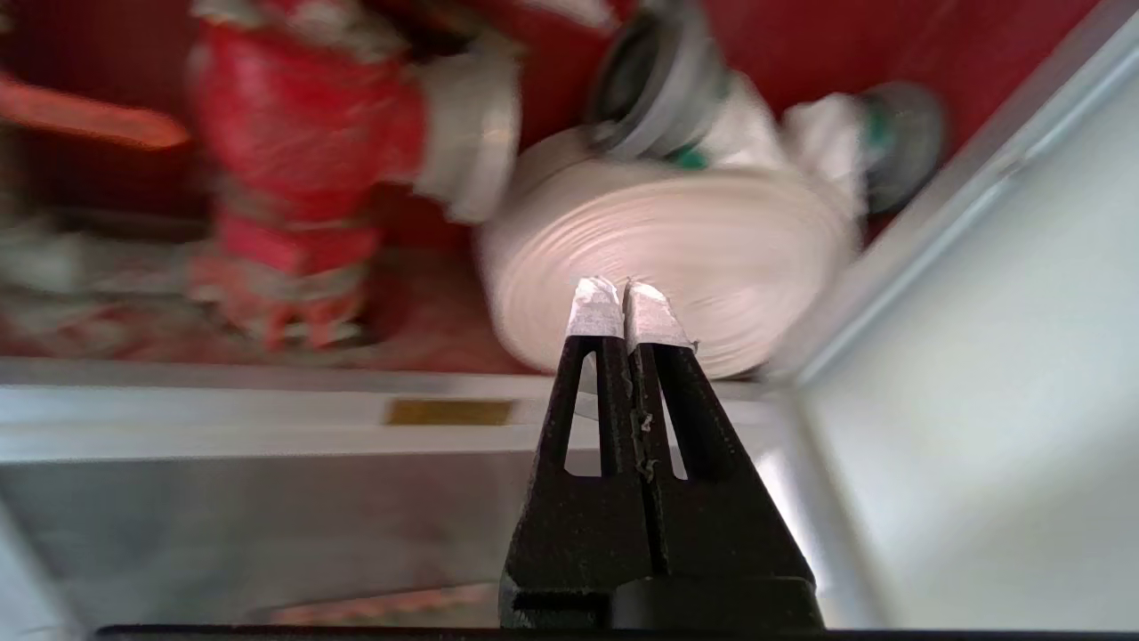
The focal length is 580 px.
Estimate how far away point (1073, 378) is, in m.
0.36
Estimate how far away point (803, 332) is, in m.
0.49
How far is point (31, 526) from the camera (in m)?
0.40
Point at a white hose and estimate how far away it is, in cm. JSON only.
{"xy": [730, 237], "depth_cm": 42.4}
